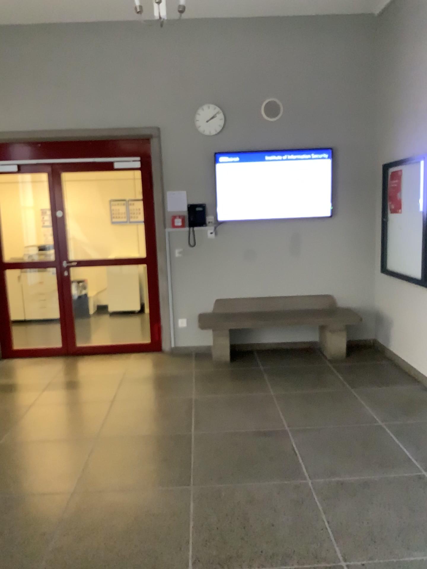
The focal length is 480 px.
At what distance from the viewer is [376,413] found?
12.0ft

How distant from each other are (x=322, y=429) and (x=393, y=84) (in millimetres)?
3408

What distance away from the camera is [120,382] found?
178 inches

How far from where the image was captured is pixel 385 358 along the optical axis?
4.74m

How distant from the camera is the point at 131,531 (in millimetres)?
2420

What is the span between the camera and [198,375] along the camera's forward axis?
466 cm

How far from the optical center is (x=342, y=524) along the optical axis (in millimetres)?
2414

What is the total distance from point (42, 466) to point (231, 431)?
4.26 ft

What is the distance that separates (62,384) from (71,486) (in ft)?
5.88

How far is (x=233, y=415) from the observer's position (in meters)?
3.72

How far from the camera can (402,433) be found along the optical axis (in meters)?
3.32

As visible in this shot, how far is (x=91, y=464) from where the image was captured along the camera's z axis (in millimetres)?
3061

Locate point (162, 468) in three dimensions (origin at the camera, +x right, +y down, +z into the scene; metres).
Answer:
(-0.31, 1.19, 2.98)

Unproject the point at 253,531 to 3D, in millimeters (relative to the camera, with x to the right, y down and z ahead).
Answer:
(206, 1271, 2396)

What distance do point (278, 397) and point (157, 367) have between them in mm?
1462

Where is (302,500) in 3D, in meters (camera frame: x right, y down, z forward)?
(0.49, 1.22, 2.62)
